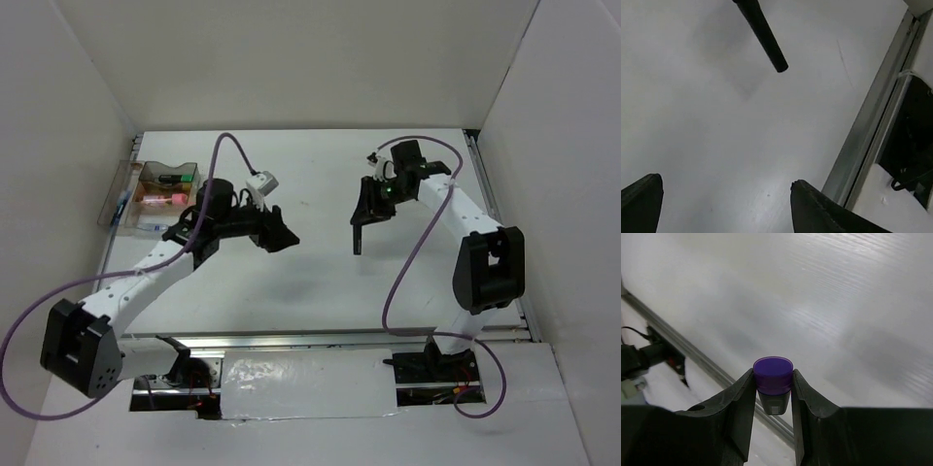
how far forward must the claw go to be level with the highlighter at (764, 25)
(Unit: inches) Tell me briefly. About 6.8 inches, forward only.
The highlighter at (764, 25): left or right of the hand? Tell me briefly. Pretty sure it's right.
